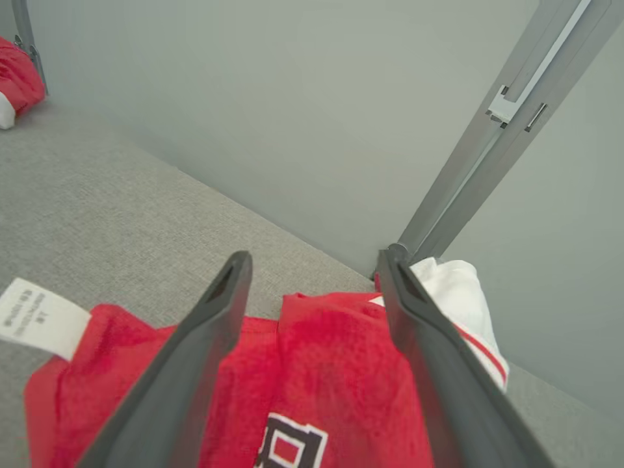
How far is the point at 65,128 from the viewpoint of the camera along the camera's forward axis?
0.333 meters

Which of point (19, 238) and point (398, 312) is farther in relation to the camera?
point (19, 238)

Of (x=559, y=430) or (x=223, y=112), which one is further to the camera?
(x=223, y=112)

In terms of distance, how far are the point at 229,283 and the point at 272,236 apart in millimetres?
219

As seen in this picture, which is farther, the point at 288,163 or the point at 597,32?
the point at 288,163

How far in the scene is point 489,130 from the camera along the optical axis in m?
0.406

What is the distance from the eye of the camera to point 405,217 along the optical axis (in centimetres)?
51.0

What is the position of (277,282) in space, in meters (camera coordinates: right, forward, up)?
(-0.028, 0.262, -0.040)

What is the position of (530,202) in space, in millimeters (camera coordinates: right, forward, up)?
(289, 427, 42)

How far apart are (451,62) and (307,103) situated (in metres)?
0.199

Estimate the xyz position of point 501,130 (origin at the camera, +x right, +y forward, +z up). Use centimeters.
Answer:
(23.6, 40.2, 12.9)

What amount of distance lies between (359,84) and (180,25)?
0.311 m

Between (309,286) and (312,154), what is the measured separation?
11.75 inches

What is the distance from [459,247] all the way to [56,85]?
90.7 centimetres

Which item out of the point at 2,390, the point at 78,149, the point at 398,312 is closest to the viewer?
the point at 398,312

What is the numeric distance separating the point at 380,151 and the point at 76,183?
1.227ft

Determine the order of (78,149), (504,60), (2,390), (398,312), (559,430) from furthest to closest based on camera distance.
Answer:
(504,60) → (78,149) → (559,430) → (2,390) → (398,312)

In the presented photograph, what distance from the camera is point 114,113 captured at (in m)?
0.657

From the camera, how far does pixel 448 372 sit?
0.067 metres

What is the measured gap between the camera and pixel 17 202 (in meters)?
0.232

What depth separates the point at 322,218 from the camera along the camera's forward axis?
1.877 ft

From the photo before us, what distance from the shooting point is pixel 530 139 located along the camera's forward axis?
15.47 inches

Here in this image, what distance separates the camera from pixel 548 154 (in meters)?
0.392
